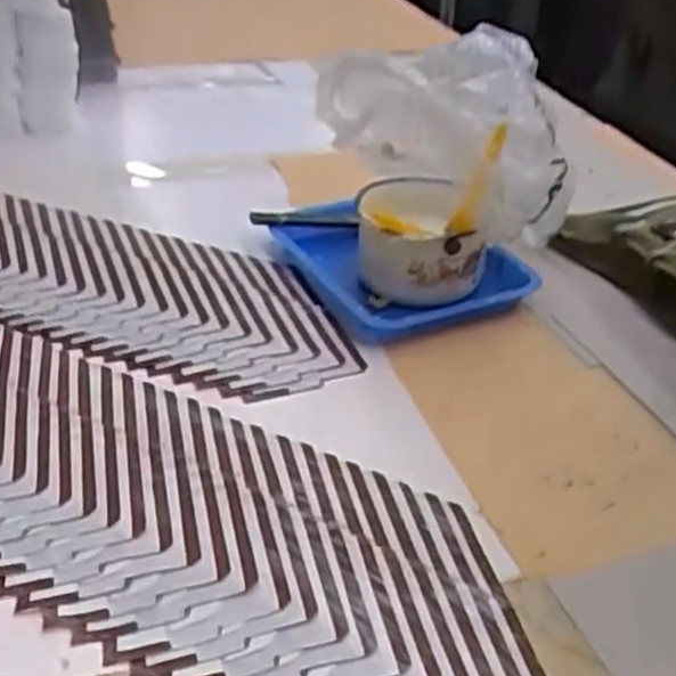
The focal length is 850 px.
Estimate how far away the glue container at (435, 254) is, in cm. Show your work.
Edge pixels: (357, 249), (486, 249)
Physical size ≈ 13.7 cm
Apparent size = 486 − 357 = 129 px
Depth = focal length × physical size ÷ apparent size = 850 × 13.7 ÷ 129 = 90.3 cm
